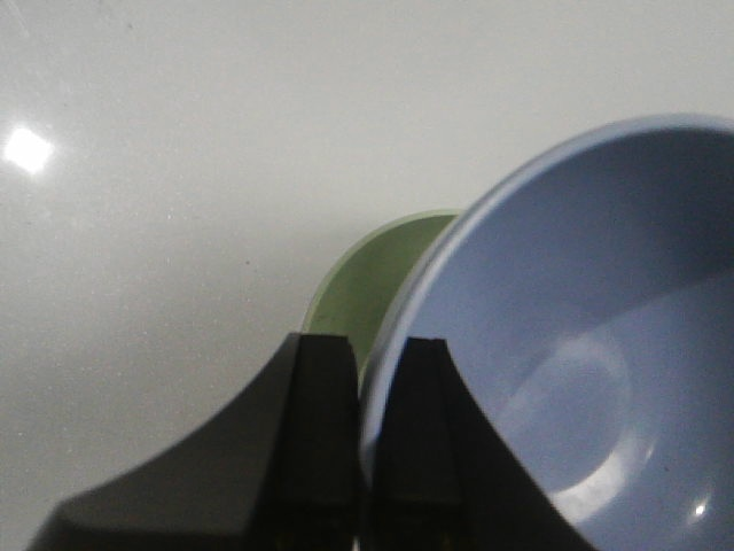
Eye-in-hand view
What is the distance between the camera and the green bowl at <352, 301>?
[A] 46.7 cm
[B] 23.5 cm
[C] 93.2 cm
[B] 23.5 cm
